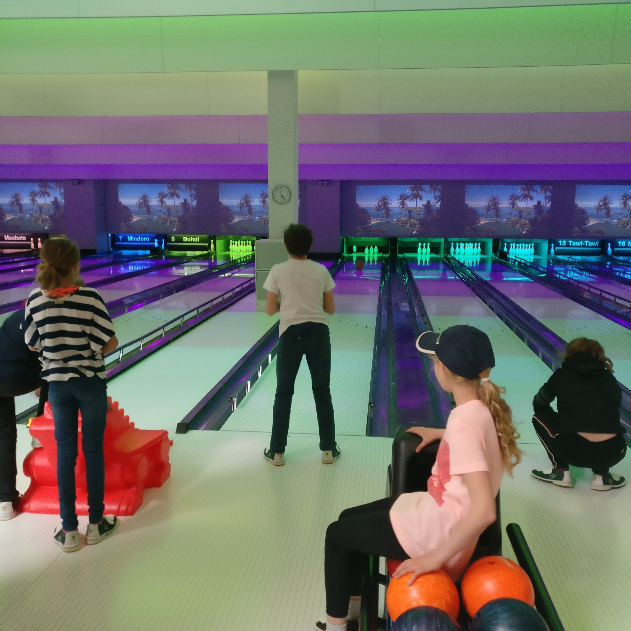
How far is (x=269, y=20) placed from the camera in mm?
6262

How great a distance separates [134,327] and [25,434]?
10.2 ft

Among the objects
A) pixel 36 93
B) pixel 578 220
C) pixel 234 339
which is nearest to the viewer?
pixel 234 339

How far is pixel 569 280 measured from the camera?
1059 cm

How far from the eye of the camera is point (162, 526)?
2.25 meters

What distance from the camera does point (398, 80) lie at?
730 cm

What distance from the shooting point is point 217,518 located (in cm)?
233

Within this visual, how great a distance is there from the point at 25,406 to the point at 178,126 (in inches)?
231

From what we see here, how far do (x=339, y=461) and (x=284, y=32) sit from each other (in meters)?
5.11

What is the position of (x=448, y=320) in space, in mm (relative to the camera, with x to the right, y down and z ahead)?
(1571, 60, 6754)

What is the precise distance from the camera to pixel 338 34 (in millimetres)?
6121

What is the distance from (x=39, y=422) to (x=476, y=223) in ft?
43.8

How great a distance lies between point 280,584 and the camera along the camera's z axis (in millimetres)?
1907

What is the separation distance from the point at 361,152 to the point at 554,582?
844 centimetres

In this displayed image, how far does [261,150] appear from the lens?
9570 mm

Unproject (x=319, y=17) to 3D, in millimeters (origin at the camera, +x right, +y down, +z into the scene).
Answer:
(40, -3185, 6125)

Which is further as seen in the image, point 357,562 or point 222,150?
point 222,150

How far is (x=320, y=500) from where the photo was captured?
2486 millimetres

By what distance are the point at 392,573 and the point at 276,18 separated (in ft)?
20.2

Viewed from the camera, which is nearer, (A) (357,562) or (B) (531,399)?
(A) (357,562)

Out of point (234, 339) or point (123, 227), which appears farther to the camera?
point (123, 227)

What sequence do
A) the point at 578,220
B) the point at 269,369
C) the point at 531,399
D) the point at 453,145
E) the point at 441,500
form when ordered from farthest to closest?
the point at 578,220
the point at 453,145
the point at 269,369
the point at 531,399
the point at 441,500

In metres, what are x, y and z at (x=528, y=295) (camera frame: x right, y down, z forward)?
(3.28, -0.31, 8.80)
